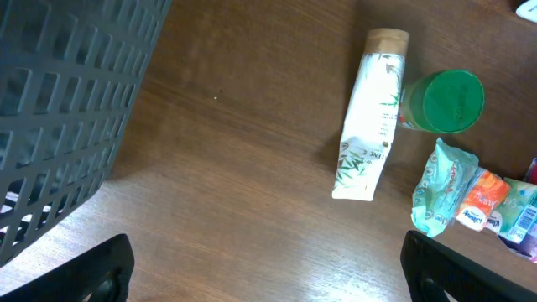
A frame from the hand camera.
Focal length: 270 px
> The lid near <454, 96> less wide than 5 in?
Yes
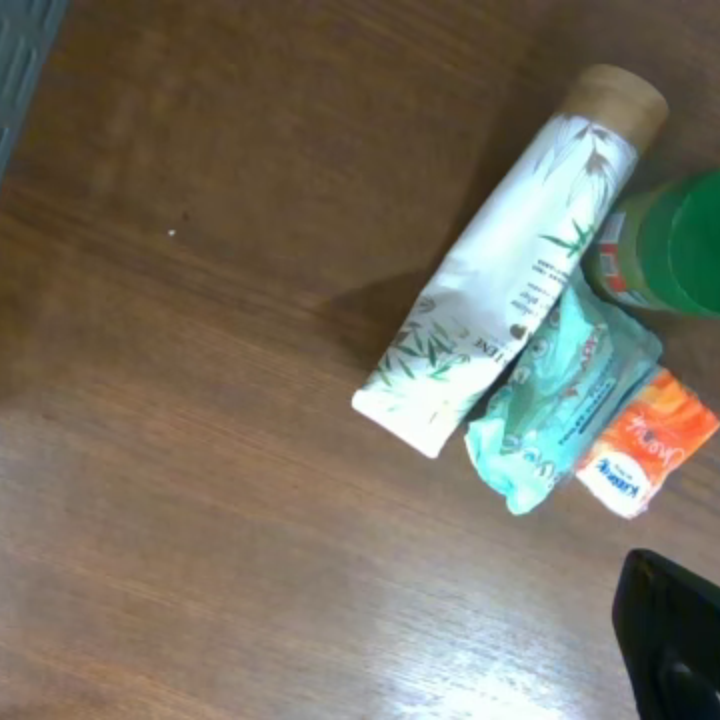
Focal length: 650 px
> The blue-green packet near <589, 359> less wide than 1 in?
No
